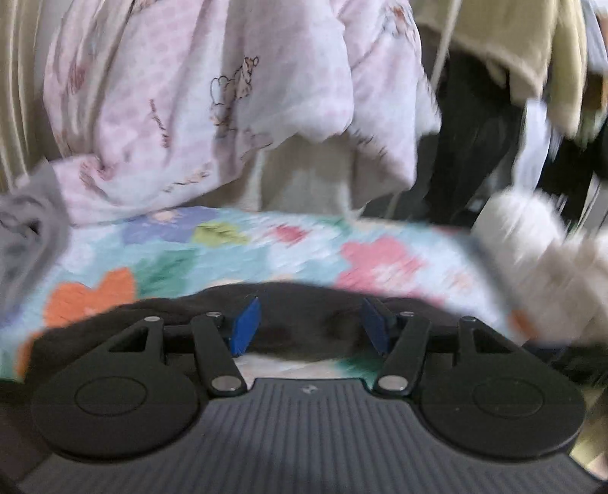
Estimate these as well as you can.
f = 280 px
(1) Depth estimate for the pink patterned quilt at (198, 106), please. A rough figure will do. Say it as you would aloud.
Solution: Fourteen inches.
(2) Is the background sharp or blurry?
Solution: Somewhat blurry
(3) Range to the spot at (315, 64)? A rough figure will do. Say it as you would aloud.
Solution: Twelve inches.
(4) Let me know the depth of the flowered bedspread at (228, 247). A rough figure will do. Say it as you would aloud.
Solution: Thirteen inches.
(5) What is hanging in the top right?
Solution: Clothes
(6) Camera-to-spot at (438, 19) range? A rough figure will do. Say it as you would aloud.
Solution: Twenty-two inches.
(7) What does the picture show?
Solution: A black gripper with blue-tipped fingers faces a flower-patterned surface with a dark cloth on it, with a pink patterned blanket and hanging clothes behind.
